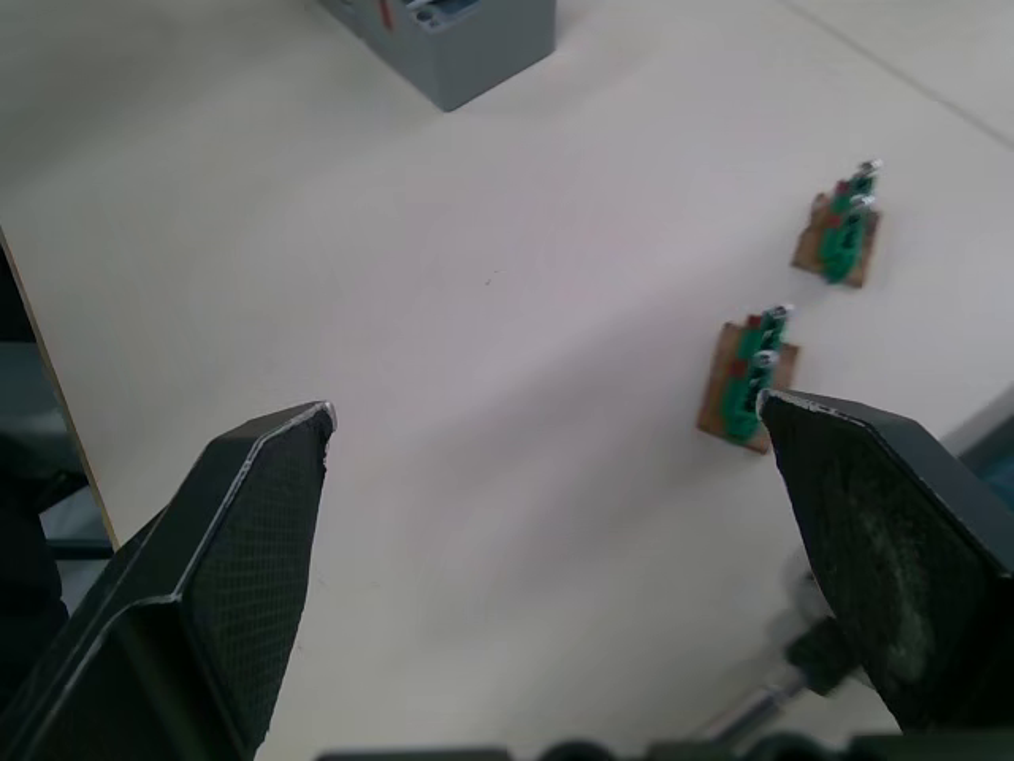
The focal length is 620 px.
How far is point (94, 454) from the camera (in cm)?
22.9
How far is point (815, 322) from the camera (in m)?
0.223
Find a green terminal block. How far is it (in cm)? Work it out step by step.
Pixel: (751, 373)
Edge pixels: (732, 437), (770, 308)
Apparent span = √((770 - 732)² + (437 - 308)²) = 134 px
Actual span ≈ 4.7 cm
Distance from the camera = focal length · actual span / apparent span = 620 · 4.7 / 134 = 21.7 cm
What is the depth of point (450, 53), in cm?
27.0
